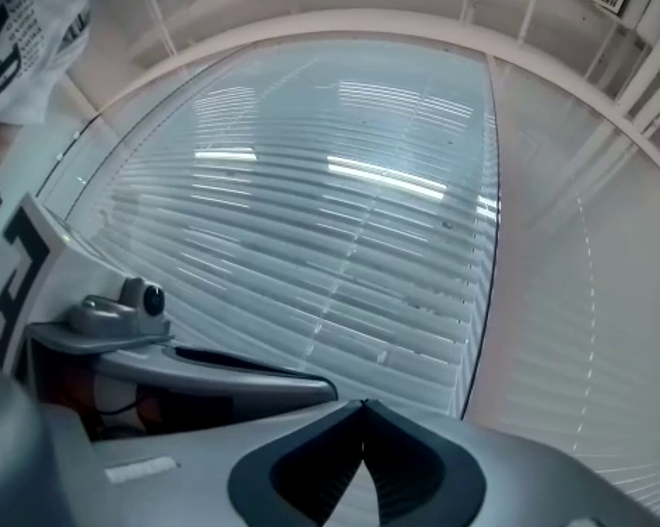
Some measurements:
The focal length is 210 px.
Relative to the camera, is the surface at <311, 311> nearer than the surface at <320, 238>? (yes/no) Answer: Yes.
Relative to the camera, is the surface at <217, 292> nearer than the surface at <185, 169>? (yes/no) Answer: Yes.
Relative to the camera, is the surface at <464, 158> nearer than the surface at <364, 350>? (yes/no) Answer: No.
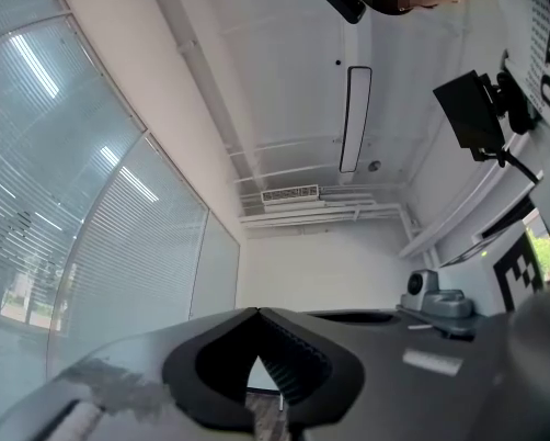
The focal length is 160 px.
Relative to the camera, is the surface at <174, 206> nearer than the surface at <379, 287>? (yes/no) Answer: Yes.
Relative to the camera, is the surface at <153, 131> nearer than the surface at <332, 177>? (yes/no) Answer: Yes.
